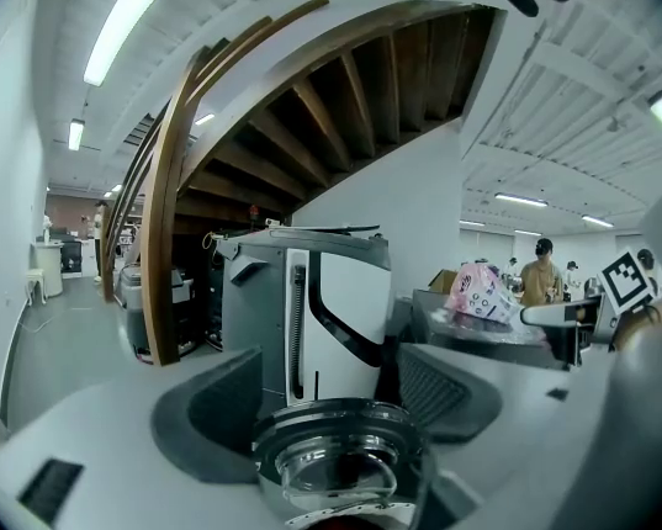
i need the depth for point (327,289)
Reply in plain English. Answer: About 587 mm from the camera.
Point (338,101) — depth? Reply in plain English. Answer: Around 903 mm.
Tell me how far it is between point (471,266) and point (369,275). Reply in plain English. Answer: Roughly 376 mm.
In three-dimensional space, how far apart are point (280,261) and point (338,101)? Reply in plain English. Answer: About 1062 mm apart.
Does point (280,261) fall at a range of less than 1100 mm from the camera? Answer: Yes
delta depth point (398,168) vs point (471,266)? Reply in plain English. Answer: Depth difference is 1061 mm.
